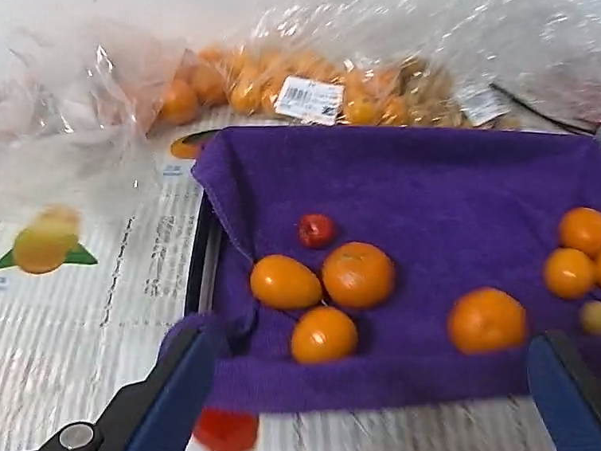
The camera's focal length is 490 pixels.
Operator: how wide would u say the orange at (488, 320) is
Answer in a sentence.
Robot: The breadth of the orange at (488, 320) is about 4.5 centimeters.
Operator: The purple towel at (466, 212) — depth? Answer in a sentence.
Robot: The estimated depth of the purple towel at (466, 212) from the camera is 37.1 centimeters.
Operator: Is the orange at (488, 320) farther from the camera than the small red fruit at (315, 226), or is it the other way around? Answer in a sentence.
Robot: Of the orange at (488, 320) and the small red fruit at (315, 226), the more remote from the camera is the small red fruit.
